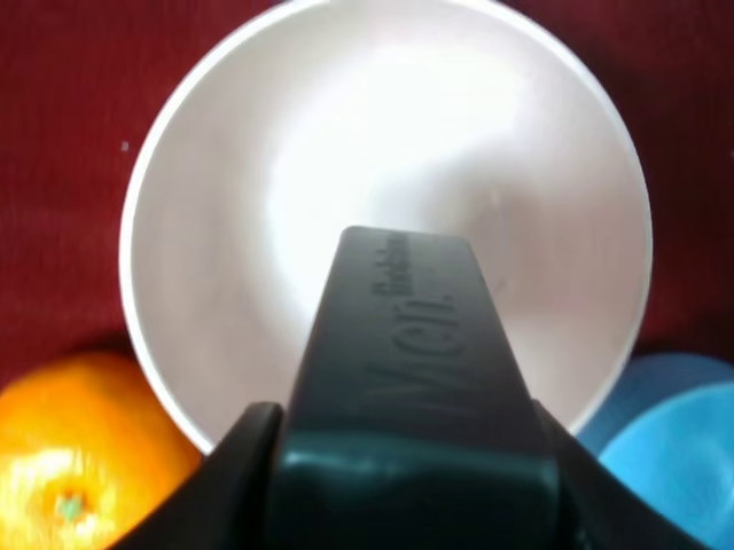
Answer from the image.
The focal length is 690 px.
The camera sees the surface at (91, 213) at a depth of 25.5 centimetres.
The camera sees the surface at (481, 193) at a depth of 26.3 centimetres.
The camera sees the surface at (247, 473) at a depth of 9.4 centimetres.
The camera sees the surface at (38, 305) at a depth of 25.9 centimetres.
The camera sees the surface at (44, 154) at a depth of 24.9 centimetres.
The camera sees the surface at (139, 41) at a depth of 24.5 centimetres.
